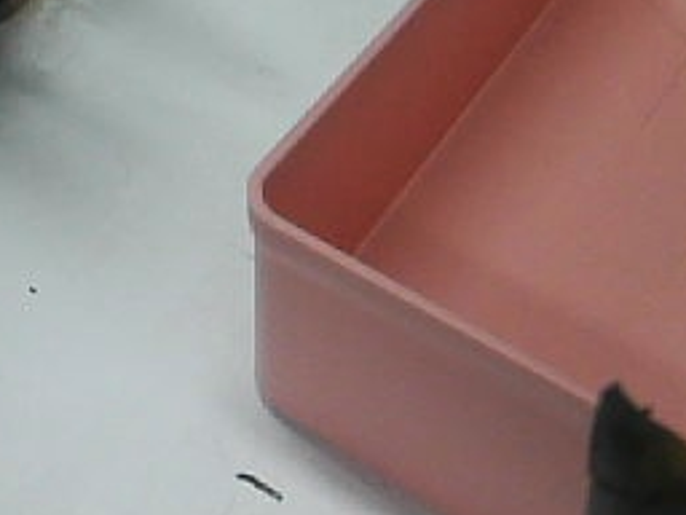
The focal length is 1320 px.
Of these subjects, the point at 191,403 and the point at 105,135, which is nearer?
the point at 191,403

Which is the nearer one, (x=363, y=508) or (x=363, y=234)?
(x=363, y=508)

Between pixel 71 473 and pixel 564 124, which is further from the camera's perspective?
pixel 564 124

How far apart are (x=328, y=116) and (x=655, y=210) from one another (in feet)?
0.564

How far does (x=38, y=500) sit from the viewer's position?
0.403 metres

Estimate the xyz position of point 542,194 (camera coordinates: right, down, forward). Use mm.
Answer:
(73, -23, 497)

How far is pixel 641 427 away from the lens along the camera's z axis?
11.5cm

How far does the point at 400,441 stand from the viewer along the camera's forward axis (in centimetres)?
39.5

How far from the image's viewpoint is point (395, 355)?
14.23 inches

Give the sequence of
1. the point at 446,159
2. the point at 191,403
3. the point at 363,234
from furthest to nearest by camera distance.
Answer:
1. the point at 446,159
2. the point at 363,234
3. the point at 191,403

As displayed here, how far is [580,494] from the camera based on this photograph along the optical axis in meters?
0.362

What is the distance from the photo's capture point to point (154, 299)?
451 millimetres

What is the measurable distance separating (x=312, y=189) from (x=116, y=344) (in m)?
0.094

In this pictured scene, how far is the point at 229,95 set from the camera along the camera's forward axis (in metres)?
0.513

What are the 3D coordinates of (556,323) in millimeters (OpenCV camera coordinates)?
(72, 22, 465)

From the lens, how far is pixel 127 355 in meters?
0.437

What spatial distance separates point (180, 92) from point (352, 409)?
17.0 centimetres

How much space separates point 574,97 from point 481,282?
0.332 ft

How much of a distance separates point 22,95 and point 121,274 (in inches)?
3.69

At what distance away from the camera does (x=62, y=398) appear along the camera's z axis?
16.70 inches

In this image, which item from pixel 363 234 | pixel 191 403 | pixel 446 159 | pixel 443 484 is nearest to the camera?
pixel 443 484

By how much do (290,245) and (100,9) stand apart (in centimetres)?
22.4

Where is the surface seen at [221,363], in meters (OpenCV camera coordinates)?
(-0.041, 0.035, 0.440)
